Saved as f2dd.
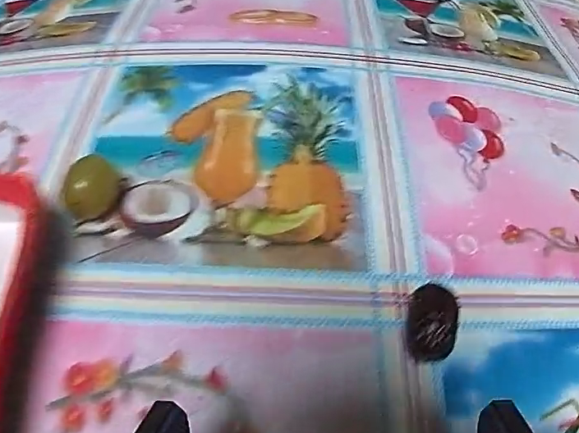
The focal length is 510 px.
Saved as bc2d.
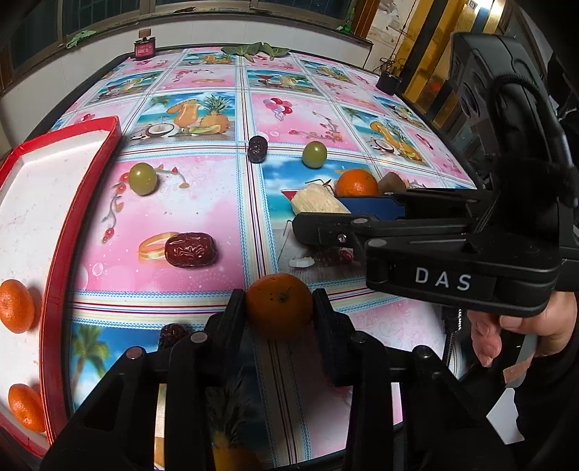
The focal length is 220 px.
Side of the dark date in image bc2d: left.
